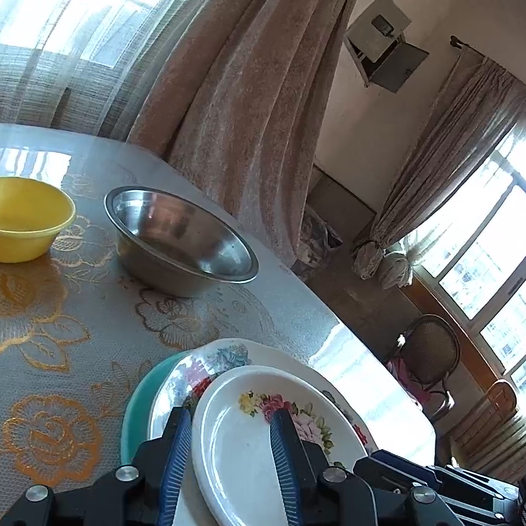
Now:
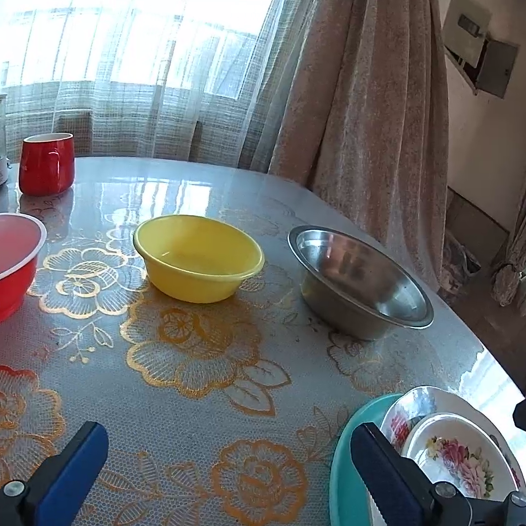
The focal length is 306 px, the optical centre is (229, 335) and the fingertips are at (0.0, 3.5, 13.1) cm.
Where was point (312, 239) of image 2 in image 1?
[133, 199]
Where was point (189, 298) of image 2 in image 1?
[0, 258]
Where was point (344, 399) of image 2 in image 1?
[148, 354]
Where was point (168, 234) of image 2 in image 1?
out of view
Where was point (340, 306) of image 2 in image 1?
[148, 263]
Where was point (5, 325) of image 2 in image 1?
out of view
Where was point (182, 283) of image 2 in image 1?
out of view
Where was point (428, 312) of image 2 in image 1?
[252, 266]
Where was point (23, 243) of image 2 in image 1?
out of view
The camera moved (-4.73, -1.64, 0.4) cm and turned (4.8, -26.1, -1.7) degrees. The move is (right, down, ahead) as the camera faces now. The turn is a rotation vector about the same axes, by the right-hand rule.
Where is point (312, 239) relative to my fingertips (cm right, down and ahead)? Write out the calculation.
In image 1: (133, 199)
Lens distortion: too large to triangulate
Depth by eye ≈ 32.9 cm
Right of the camera ≈ 9.6 cm
Down from the camera ≈ -11.0 cm
Offset = (right, down, depth) − fingertips = (9.6, -11.0, 32.9) − (0.0, 3.5, 13.1) = (9.6, -14.5, 19.8) cm
Between the fingers? no
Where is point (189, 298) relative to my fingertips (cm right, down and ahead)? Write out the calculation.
In image 1: (0, 258)
Lens distortion: too large to triangulate
Depth by eye ≈ 25.1 cm
Right of the camera = (x − centre x) × depth / focal length = (189 − 229) × 25.1 / 306 = -3.3 cm
Down from the camera = (y − centre y) × depth / focal length = (298 − 335) × 25.1 / 306 = -3.0 cm
Offset = (right, down, depth) − fingertips = (-3.3, -3.0, 25.1) − (0.0, 3.5, 13.1) = (-3.3, -6.5, 12.0) cm
Between the fingers? no
